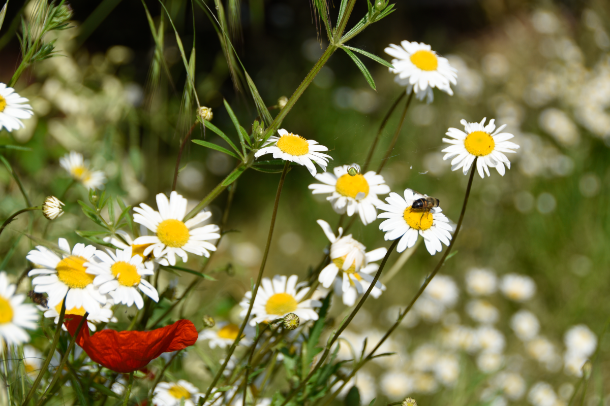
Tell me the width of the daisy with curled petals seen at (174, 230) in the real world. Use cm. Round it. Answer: The width across the daisy with curled petals seen at (174, 230) works out to 4 cm.
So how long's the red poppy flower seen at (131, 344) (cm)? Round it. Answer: The actual length of the red poppy flower seen at (131, 344) is close to 4 cm.
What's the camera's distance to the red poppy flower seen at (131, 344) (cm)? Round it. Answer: The camera is separated from the red poppy flower seen at (131, 344) by 26 cm.
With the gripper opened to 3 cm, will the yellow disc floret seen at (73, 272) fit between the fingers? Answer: Yes
